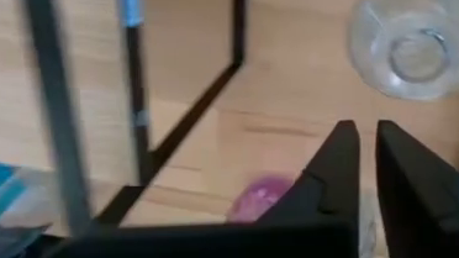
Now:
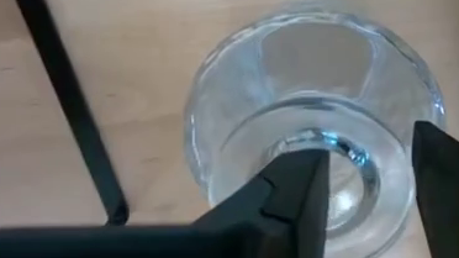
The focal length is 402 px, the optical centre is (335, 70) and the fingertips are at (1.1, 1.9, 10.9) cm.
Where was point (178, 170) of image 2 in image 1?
[284, 42]
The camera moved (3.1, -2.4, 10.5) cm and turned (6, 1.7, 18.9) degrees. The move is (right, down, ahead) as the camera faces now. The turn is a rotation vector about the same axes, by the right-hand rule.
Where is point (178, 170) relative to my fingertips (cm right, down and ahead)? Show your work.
Match in image 1: (284, 42)
Lens distortion: small
Corrected for the turn = (284, 42) rotated by (-6, -1.7, -18.9) degrees = (273, 103)
Parallax in x = 273 - 178 = 95 px
Pixels from centre = 273 - 335 = -62 px
Depth = (focal length * move right - pixels from centre * move ahead) / parallax = (402 * 3.1 - (-62) * 10.5) / 95 = (1246.2 - (-651)) / 95 = 1897.2 / 95 = 20.0 cm
Right of the camera = (x - centre x) * depth / focal length = (178 - 335) * 20.0 / 402 = -7.8 cm
Down from the camera = (y - centre y) * depth / focal length = (170 - 70) * 20.0 / 402 = 5.0 cm
From the fingertips = (right, down, depth) - fingertips = (-7.8, 5.0, 20.0) - (1.1, 1.9, 10.9) = (-8.9, 3.1, 9.1) cm
Between the fingers? no
